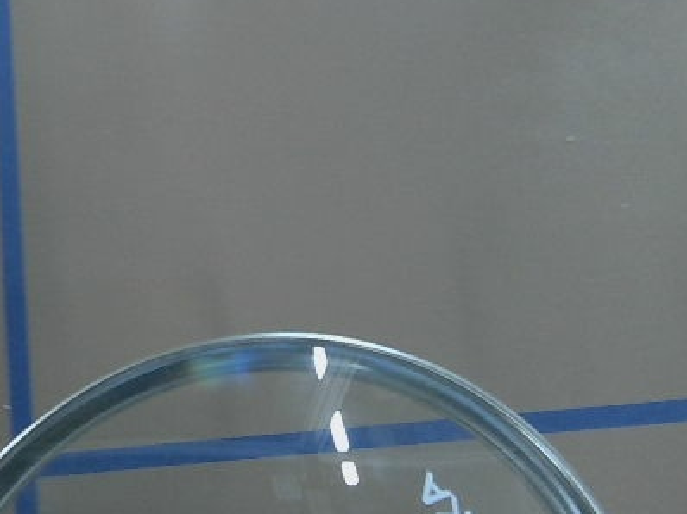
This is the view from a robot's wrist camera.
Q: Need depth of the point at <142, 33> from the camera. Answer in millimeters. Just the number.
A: 388
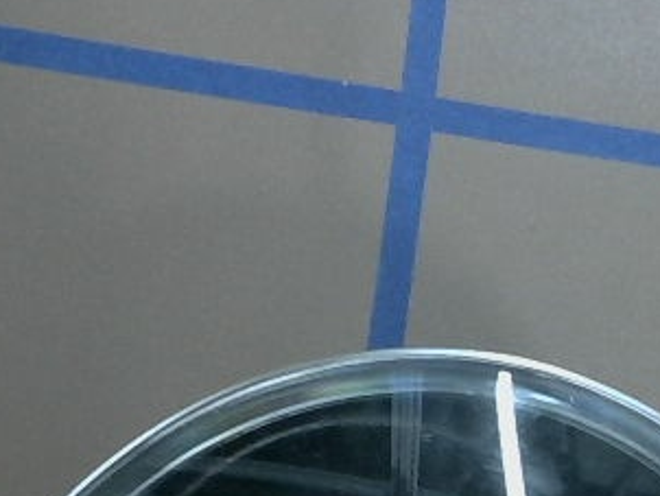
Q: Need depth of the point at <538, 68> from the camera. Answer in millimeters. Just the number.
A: 292
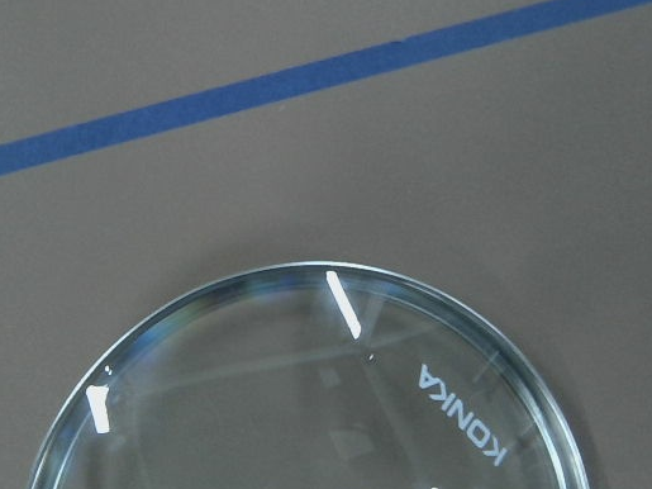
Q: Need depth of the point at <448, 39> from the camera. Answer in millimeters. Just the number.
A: 207
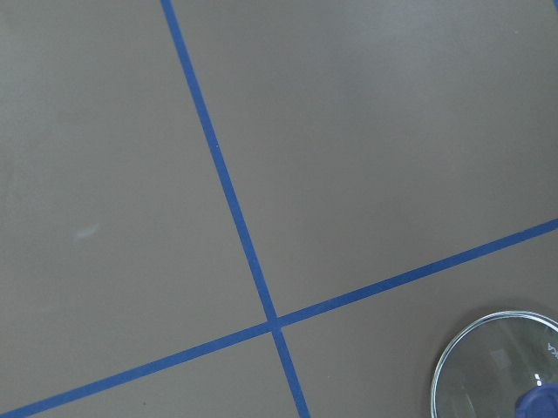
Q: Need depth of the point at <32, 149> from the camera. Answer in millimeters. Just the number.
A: 395
